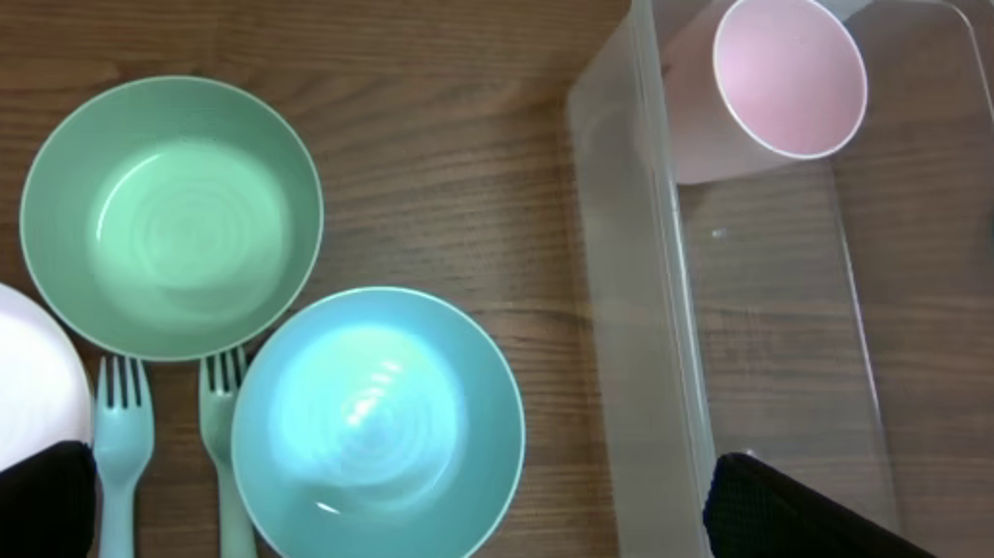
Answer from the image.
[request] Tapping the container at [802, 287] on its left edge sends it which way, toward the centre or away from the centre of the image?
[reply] away from the centre
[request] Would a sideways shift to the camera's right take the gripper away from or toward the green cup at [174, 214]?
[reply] away from
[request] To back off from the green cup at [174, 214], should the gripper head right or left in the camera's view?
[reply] right
